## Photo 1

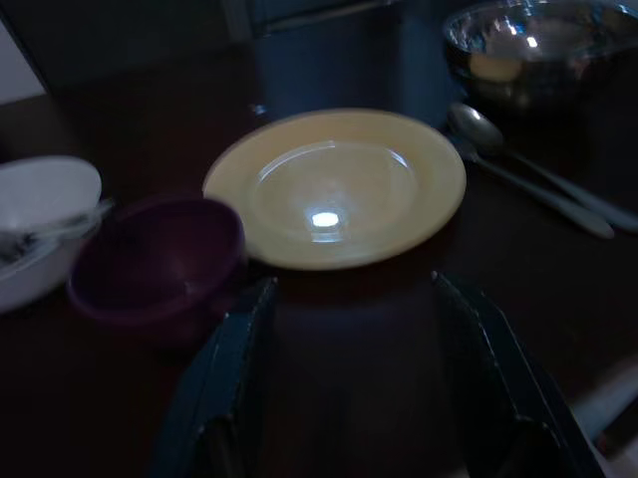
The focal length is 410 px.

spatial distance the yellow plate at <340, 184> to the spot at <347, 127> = 7.5 centimetres
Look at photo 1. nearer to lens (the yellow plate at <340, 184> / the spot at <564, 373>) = The spot at <564, 373>
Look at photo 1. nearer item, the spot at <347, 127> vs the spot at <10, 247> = The spot at <10, 247>
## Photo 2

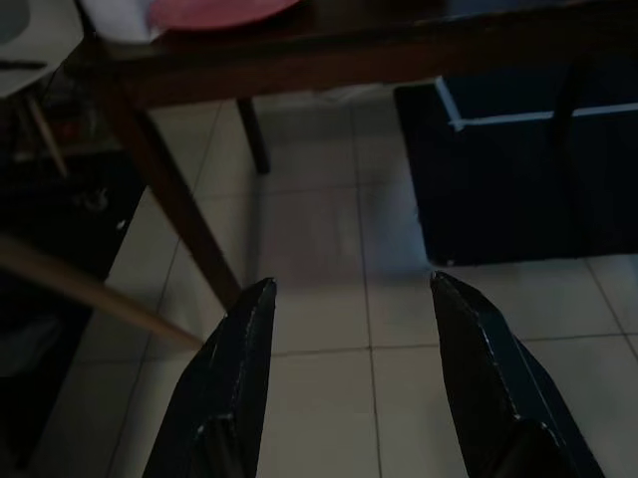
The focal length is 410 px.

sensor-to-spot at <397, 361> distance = 87.1 centimetres
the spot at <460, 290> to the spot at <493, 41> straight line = 42.8 centimetres
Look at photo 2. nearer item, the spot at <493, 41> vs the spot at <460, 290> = The spot at <460, 290>
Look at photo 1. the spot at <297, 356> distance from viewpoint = 22.9 centimetres
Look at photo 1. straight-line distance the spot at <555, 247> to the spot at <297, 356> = 18.2 centimetres
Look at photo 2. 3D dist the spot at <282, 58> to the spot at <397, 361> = 66.2 centimetres
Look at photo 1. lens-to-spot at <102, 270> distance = 22.6 centimetres
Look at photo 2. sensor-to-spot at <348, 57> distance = 44.2 centimetres
